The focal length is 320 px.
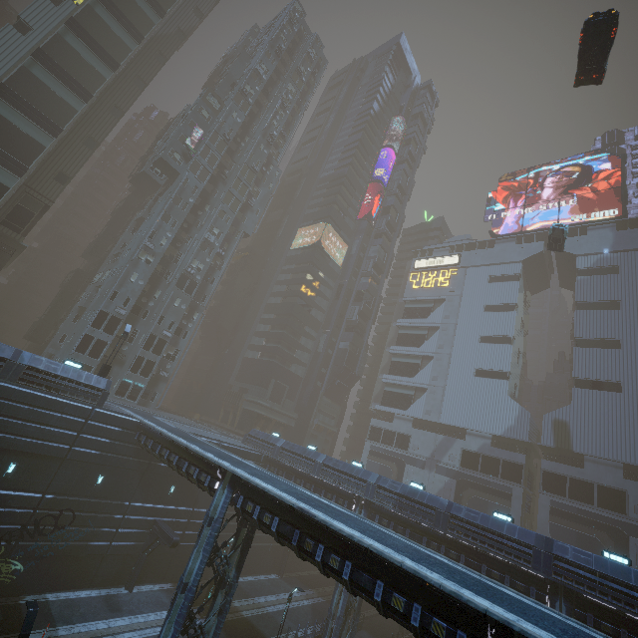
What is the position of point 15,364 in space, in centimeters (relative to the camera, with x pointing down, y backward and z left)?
(295, -2078, 1977)

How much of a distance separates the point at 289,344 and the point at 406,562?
49994mm

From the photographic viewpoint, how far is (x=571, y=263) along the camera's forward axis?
53.7m

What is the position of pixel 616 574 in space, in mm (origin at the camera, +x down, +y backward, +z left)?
(13915, -17359, -16193)

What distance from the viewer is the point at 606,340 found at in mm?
43719

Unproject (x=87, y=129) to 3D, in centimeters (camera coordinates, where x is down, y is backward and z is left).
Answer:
(-2357, -3959, 2877)

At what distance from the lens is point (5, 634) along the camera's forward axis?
697 inches

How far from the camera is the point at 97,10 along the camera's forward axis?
38.2m

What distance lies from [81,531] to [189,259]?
102ft

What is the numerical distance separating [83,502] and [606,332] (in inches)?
2420

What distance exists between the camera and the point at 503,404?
47.1m

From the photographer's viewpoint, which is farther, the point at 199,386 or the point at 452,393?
the point at 199,386

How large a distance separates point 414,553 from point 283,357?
47.0m

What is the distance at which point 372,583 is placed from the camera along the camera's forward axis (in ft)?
36.6

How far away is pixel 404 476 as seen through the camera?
5041 centimetres

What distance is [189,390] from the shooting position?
2365 inches

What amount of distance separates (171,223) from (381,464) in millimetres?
48728

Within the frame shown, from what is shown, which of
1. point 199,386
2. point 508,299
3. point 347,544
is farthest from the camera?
point 199,386

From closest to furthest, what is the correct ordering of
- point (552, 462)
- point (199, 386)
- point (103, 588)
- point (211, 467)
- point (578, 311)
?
point (211, 467)
point (103, 588)
point (552, 462)
point (578, 311)
point (199, 386)

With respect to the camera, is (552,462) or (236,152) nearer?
(552,462)

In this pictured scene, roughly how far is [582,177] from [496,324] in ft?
102

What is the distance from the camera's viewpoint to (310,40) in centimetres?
6231

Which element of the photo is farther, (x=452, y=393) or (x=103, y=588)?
(x=452, y=393)
